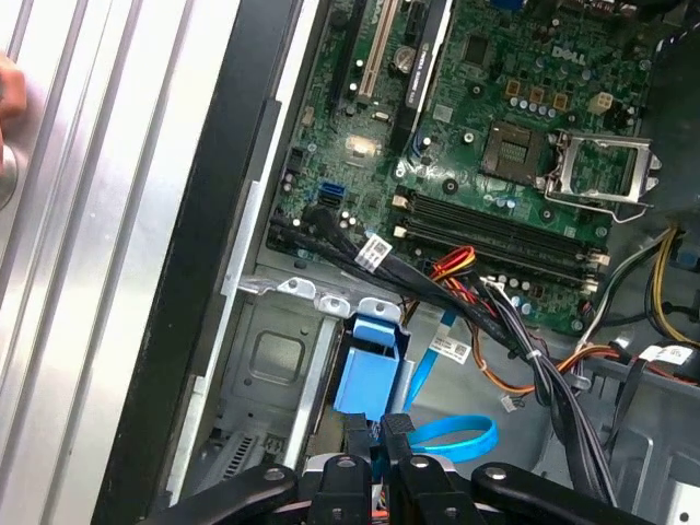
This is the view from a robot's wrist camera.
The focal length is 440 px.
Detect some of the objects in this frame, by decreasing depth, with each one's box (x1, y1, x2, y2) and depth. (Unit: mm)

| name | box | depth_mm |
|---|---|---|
| green motherboard | [276, 0, 654, 334] | 319 |
| metal CPU socket bracket | [545, 131, 661, 223] | 315 |
| black RAM slot | [328, 0, 368, 113] | 310 |
| black RAM slot | [410, 192, 592, 257] | 308 |
| black RAM slot | [400, 220, 596, 288] | 306 |
| black cable bundle | [272, 207, 513, 347] | 244 |
| black cable bundle | [491, 292, 617, 506] | 213 |
| blue flat cable | [404, 312, 498, 463] | 191 |
| blue plastic drive caddy | [334, 316, 401, 421] | 174 |

